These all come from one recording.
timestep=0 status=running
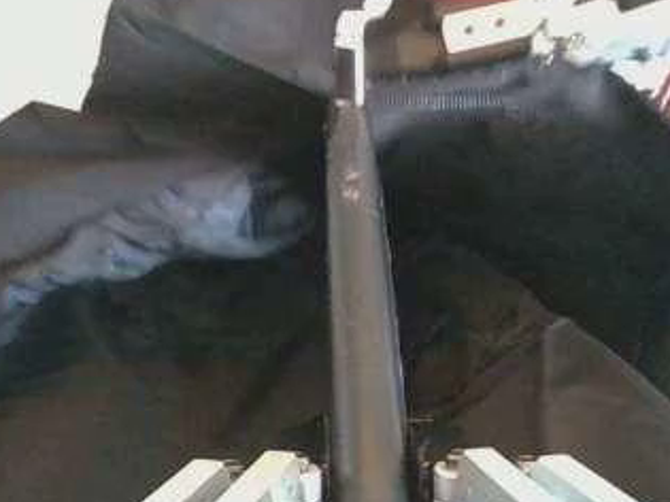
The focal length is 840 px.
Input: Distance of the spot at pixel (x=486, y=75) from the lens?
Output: 28.3 centimeters
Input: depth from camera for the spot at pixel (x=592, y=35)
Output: 25.0 centimeters
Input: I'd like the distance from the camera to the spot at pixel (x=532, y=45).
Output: 26.4 centimeters
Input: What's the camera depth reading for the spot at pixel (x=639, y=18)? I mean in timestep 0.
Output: 24.5 centimeters
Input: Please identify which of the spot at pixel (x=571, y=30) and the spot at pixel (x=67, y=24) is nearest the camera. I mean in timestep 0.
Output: The spot at pixel (x=571, y=30)
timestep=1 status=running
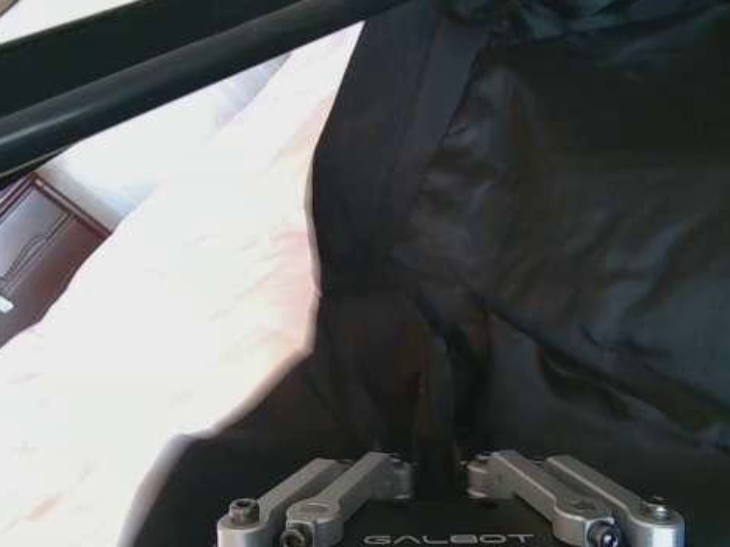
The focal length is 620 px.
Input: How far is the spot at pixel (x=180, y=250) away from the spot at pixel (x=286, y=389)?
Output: 45.8 centimeters
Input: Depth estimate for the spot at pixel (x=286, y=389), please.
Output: 31.0 centimeters
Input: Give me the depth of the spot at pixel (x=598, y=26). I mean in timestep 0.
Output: 24.9 centimeters
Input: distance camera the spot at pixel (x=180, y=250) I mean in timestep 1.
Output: 72.6 centimeters
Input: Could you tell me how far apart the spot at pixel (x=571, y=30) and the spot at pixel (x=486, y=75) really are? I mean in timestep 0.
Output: 3.8 centimeters
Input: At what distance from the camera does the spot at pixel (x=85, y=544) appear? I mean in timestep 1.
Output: 33.4 centimeters
